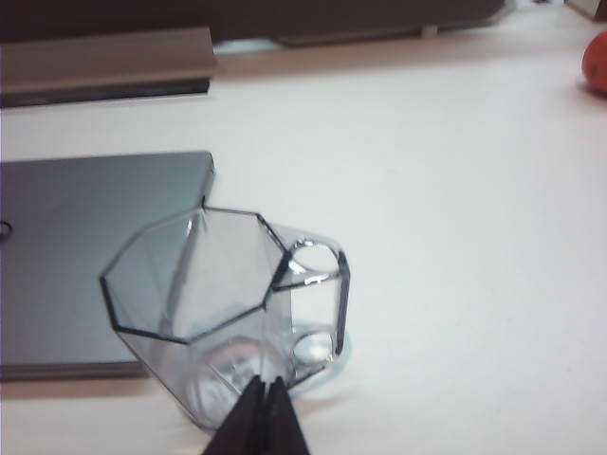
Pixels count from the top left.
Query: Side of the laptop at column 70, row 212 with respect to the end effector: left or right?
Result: left
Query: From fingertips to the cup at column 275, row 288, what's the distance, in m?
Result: about 0.083 m
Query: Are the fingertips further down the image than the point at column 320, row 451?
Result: no
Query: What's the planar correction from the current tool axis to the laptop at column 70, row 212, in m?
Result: left by 0.193 m / down by 0.096 m
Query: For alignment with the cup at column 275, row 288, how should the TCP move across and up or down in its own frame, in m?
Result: left by 0.007 m / down by 0.033 m
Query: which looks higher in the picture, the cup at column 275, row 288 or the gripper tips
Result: the cup at column 275, row 288
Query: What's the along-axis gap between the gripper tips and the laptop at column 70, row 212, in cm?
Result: about 24.4 cm
